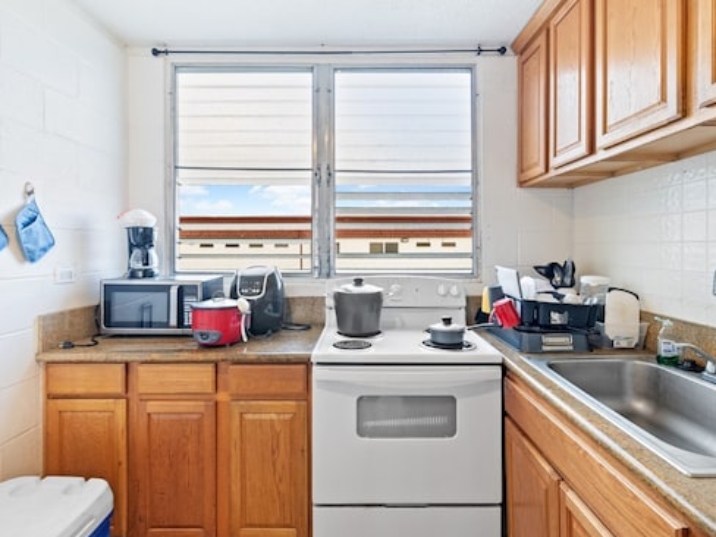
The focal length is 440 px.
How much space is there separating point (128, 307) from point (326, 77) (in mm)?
1594

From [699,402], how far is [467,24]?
190 centimetres

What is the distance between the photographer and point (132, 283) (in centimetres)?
207

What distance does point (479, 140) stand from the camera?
97.5 inches

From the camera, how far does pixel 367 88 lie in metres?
2.50

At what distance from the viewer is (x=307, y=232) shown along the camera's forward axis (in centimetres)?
252

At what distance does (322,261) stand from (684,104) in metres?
1.76

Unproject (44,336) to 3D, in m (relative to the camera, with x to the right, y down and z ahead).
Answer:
(-1.28, 0.28, 1.82)

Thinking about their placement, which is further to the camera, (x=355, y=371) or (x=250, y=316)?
(x=250, y=316)

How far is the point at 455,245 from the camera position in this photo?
8.26 feet

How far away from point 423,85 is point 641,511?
225cm

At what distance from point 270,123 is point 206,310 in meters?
1.20

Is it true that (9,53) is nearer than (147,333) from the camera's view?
Yes

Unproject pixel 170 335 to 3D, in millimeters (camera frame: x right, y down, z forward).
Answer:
(-885, 316, 2106)

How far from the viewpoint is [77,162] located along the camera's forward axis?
202 cm

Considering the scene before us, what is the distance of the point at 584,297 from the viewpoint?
198cm

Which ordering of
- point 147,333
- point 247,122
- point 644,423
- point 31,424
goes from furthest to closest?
point 247,122 → point 147,333 → point 31,424 → point 644,423

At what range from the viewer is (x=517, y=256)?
8.01ft

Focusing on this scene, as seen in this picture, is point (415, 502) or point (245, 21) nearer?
point (415, 502)

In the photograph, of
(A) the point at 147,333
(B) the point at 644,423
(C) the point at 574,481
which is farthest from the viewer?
(A) the point at 147,333

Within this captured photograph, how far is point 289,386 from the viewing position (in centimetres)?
179

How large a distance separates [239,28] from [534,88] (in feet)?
4.93

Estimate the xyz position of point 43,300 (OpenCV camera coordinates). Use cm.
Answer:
(-128, 13, 182)
